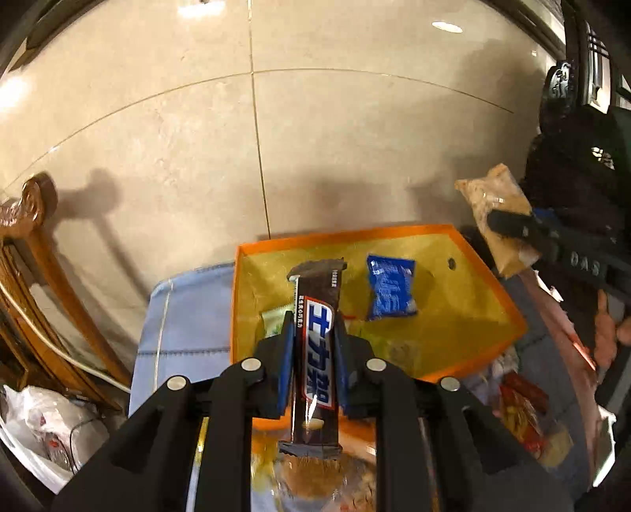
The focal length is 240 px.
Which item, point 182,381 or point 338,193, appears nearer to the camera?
point 182,381

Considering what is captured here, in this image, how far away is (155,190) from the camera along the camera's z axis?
32.2 cm

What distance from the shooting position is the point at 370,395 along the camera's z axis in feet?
0.224

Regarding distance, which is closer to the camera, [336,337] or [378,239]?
[336,337]

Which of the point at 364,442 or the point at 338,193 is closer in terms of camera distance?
the point at 364,442

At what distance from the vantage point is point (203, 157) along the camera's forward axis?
30.8 centimetres

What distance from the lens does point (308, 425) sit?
7.8cm

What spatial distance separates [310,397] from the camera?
8.6cm

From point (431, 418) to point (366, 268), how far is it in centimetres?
31.7

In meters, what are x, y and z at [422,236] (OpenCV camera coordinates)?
(0.185, -0.046, 0.378)

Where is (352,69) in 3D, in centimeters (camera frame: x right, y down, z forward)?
(5.4, -26.6, 25.1)

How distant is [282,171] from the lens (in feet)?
1.115

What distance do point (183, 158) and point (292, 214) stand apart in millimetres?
197

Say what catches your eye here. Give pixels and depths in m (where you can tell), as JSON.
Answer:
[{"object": "blue snack packet", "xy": [390, 288], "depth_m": 0.365}, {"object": "wooden chair", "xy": [35, 244]}, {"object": "dark brown chocolate bar", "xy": [317, 335], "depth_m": 0.104}, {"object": "light blue cloth", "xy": [185, 315], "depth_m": 0.370}, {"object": "green packet", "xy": [274, 315], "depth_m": 0.349}, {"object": "beige tiled wall", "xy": [315, 138], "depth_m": 0.314}]

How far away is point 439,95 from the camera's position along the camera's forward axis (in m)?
0.274

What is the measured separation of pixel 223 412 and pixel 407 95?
40.2 centimetres

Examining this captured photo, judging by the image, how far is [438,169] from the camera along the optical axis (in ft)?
1.167

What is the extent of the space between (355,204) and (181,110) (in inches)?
12.28
